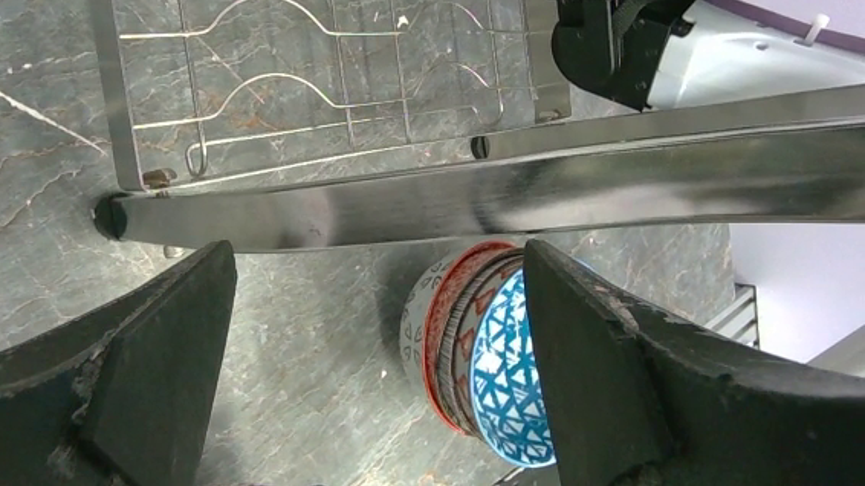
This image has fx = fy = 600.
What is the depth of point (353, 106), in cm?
37.4
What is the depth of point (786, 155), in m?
0.128
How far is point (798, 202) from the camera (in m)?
0.129
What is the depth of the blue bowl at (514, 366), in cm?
32.2
